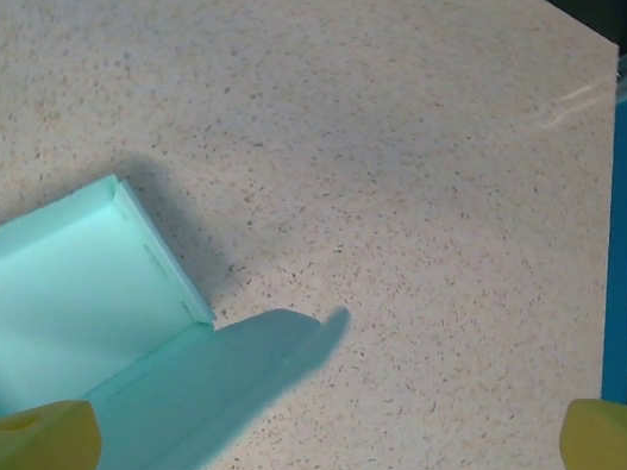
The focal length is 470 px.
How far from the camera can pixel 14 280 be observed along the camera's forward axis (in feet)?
0.922

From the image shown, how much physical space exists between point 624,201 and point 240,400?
53.8 cm

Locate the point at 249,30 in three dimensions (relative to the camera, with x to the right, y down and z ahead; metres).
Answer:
(-0.050, -0.161, 0.372)

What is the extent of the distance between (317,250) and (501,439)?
237 millimetres

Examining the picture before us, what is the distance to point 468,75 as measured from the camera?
0.454m

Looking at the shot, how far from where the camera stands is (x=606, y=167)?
513 mm

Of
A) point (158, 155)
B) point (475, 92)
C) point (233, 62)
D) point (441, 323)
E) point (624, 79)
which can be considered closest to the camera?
point (158, 155)

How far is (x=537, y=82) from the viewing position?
49.2 centimetres

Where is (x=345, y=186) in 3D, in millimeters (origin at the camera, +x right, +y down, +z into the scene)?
(26, -39, 381)

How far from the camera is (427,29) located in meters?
0.444

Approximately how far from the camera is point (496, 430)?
0.398 meters

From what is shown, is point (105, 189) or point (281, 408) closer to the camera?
point (105, 189)

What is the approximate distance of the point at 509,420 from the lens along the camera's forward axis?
0.405 m

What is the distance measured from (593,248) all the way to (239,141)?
38.4 centimetres

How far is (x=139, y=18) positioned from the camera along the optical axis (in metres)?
0.339

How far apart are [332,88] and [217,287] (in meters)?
0.190

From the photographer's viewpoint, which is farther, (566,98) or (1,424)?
(566,98)

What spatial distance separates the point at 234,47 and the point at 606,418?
0.354m

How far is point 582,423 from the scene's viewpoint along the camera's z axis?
85 mm

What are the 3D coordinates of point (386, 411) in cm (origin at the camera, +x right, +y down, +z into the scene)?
(5.7, 13.9, 36.1)

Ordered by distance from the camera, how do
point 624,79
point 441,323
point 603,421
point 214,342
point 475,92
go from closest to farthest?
point 603,421 < point 214,342 < point 441,323 < point 475,92 < point 624,79

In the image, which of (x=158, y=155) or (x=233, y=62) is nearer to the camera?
(x=158, y=155)

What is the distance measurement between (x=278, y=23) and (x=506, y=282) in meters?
0.304
